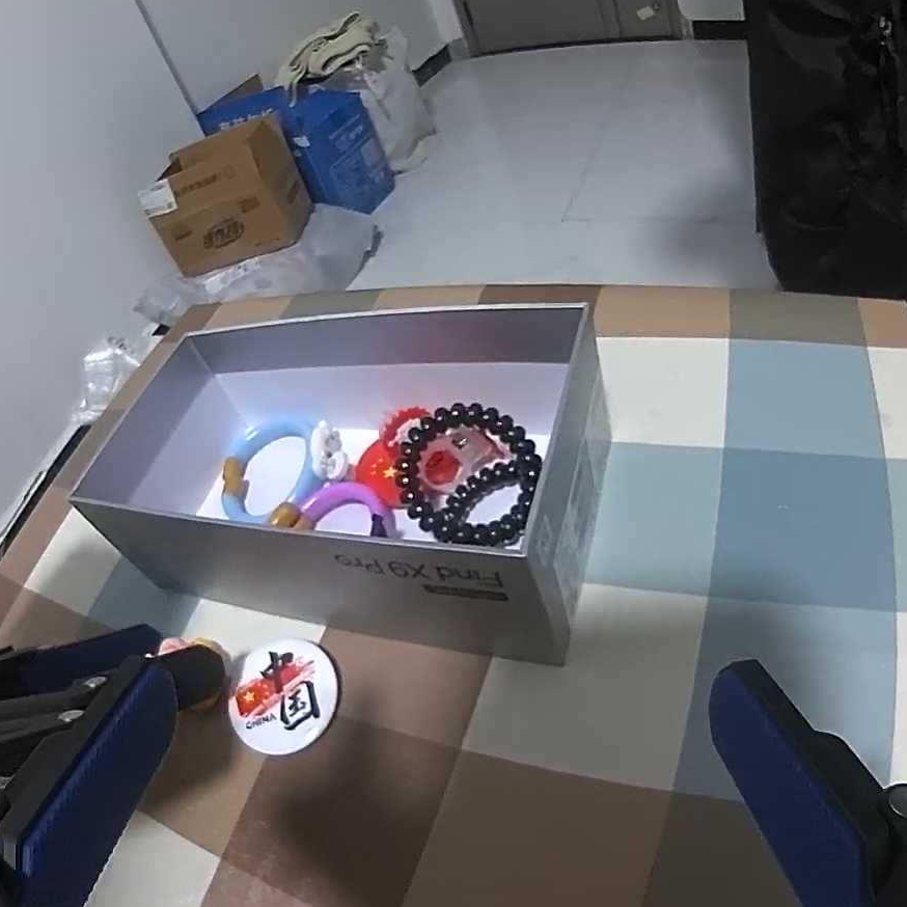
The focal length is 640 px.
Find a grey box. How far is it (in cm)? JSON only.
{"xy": [529, 363], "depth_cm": 22.4}
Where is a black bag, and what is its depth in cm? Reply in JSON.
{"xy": [834, 214], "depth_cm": 34.4}
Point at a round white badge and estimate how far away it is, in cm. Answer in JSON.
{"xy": [281, 706], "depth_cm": 20.0}
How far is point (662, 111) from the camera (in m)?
1.39
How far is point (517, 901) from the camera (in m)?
0.14
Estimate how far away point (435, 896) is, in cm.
15.2
